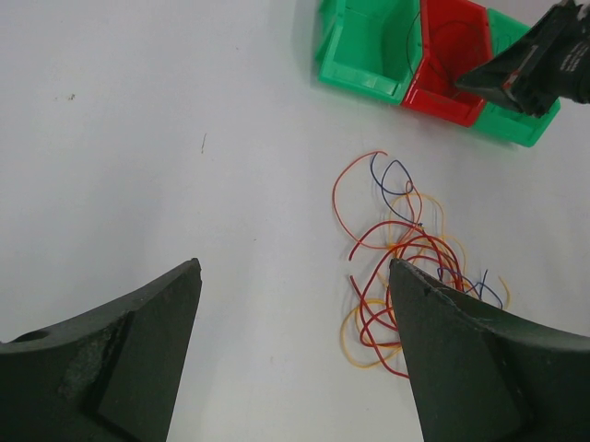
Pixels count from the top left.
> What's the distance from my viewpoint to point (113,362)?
79 millimetres
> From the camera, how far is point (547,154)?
611 millimetres
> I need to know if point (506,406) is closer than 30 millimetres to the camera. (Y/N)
N
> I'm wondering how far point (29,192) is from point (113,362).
336 millimetres
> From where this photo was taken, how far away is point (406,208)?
476 millimetres
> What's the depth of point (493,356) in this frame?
71 millimetres
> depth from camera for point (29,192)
333 millimetres
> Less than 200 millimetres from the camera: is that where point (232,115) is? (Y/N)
N
